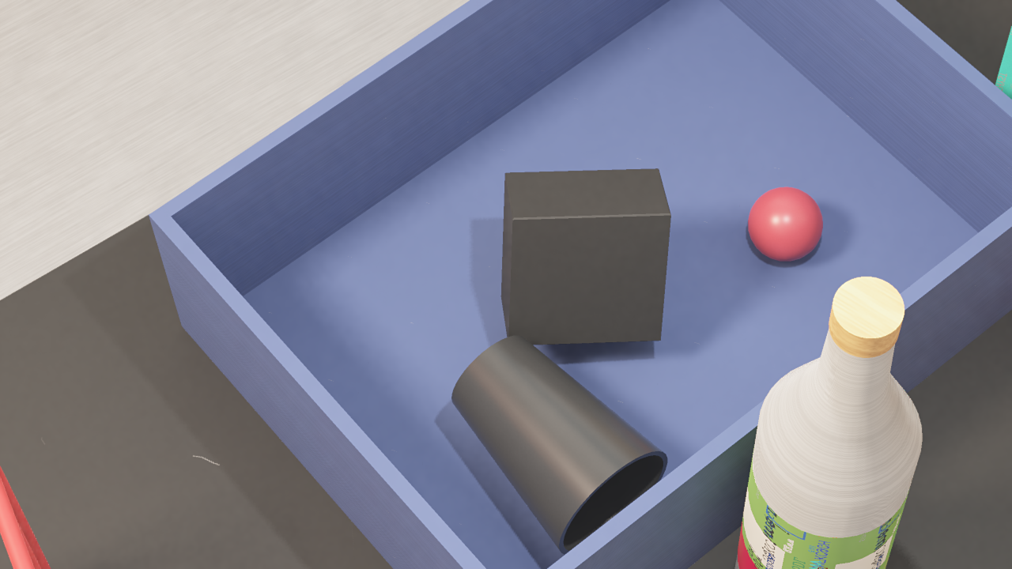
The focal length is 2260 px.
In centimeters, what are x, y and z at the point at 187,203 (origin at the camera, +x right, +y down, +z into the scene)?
(-16.9, -4.3, 120.0)

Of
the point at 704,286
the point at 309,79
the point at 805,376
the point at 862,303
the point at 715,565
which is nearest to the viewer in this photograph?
the point at 862,303

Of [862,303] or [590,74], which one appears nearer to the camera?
[862,303]

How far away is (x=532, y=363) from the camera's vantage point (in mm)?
1205

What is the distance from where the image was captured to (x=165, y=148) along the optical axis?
7.326 feet

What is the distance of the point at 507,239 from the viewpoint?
122.8cm

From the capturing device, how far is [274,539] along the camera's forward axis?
1230 mm

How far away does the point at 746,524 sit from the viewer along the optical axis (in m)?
1.12

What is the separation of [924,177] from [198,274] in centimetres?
43.7

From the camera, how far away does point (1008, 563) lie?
3.980 feet

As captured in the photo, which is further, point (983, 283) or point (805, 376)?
point (983, 283)

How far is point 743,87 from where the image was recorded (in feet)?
4.50

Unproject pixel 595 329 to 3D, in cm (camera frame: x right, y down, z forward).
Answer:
(4.9, 2.5, 124.1)

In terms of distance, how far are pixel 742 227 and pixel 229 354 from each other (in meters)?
0.31

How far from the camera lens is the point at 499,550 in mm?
1221

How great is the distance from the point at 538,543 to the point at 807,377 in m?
0.26

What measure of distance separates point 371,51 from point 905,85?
1.07 m
